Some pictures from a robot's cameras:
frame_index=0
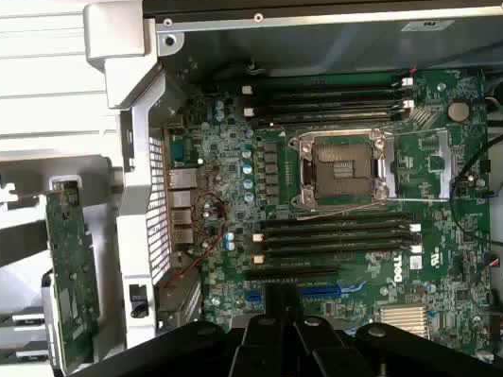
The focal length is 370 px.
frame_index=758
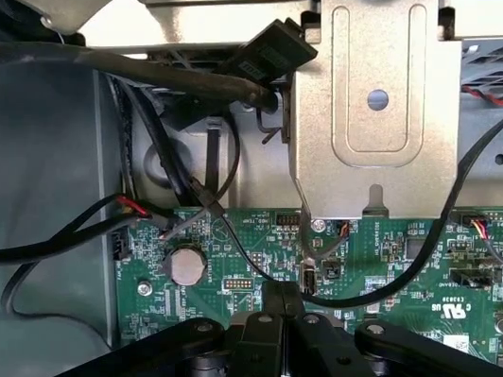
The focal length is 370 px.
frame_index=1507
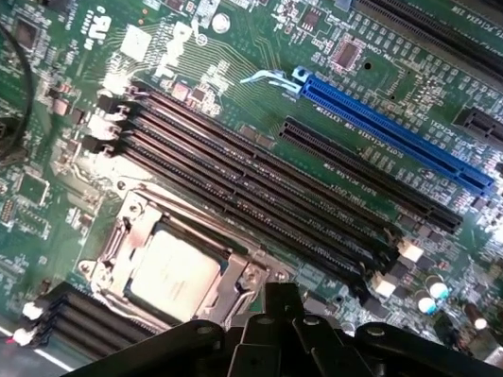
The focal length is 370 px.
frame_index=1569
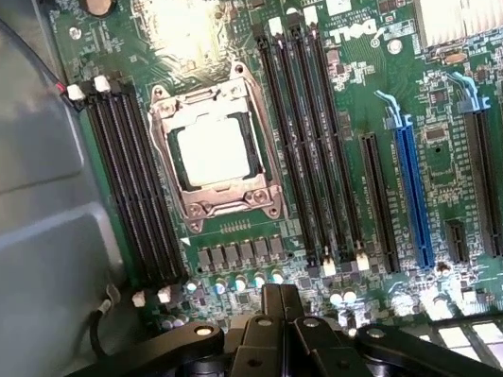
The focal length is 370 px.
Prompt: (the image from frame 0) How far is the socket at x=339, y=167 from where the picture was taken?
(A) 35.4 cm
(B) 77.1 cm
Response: A

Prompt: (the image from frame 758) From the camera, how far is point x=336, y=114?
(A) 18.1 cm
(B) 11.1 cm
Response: B

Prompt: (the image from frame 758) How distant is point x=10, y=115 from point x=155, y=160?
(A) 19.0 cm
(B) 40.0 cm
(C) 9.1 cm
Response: C

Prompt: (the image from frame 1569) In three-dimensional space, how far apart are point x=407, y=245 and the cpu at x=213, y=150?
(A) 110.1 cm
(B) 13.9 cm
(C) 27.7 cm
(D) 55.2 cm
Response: B

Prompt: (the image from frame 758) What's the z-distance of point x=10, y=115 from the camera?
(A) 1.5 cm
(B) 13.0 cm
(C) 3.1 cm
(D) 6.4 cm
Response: B

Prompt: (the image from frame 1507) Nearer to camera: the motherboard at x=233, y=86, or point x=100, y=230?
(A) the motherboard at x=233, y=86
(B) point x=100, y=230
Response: A

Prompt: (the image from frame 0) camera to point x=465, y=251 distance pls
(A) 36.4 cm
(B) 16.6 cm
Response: A

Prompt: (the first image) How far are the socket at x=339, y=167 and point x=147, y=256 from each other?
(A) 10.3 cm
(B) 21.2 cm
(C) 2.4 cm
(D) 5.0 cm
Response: B

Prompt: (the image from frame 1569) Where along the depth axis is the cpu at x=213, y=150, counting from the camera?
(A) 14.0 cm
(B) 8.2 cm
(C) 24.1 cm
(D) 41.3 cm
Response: C

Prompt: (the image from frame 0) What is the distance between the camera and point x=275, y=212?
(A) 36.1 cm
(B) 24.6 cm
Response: A

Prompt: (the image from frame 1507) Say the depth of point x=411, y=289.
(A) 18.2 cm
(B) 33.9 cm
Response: A

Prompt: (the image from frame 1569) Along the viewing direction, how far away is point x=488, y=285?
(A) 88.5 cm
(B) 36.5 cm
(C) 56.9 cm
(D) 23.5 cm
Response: D

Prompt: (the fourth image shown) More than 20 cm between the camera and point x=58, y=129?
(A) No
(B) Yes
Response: B

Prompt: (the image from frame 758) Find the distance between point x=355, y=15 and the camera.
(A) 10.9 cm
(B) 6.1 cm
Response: A

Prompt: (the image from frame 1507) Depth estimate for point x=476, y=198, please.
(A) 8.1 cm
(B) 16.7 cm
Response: B

